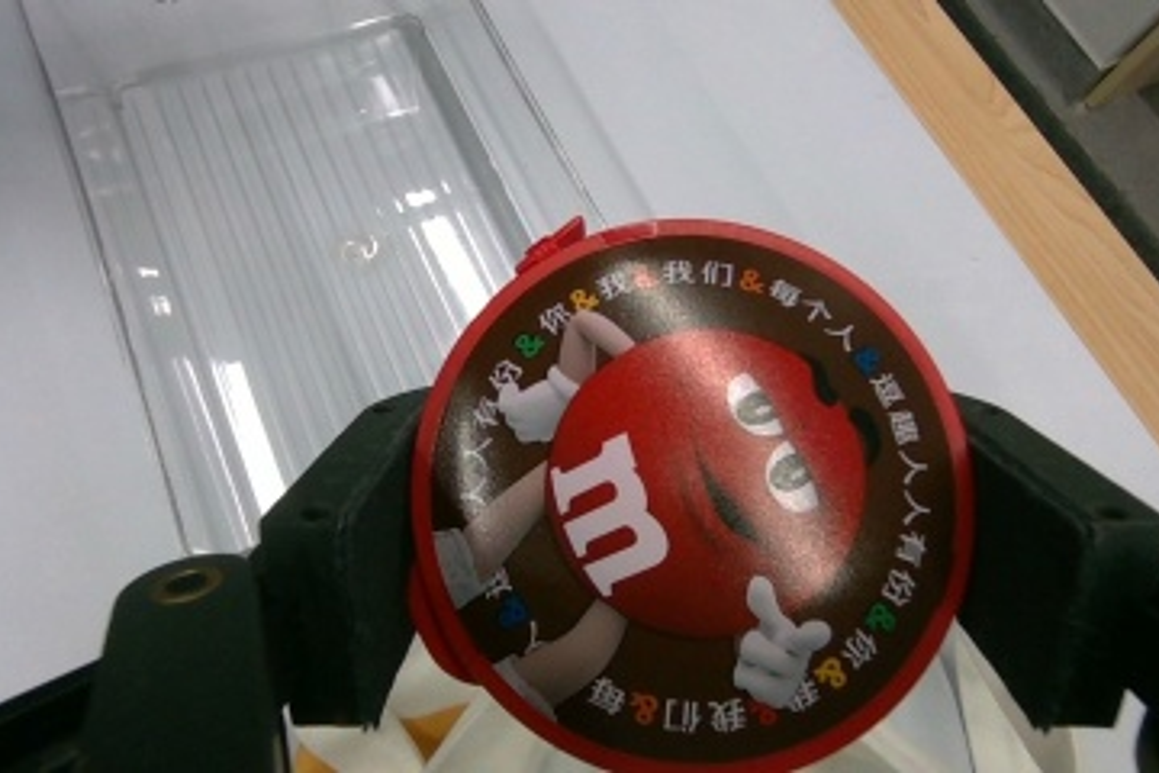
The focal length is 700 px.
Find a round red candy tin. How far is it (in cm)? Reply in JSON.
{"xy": [697, 507], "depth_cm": 8.0}
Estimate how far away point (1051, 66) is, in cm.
134.6
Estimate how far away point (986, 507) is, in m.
0.080
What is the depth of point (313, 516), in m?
0.067
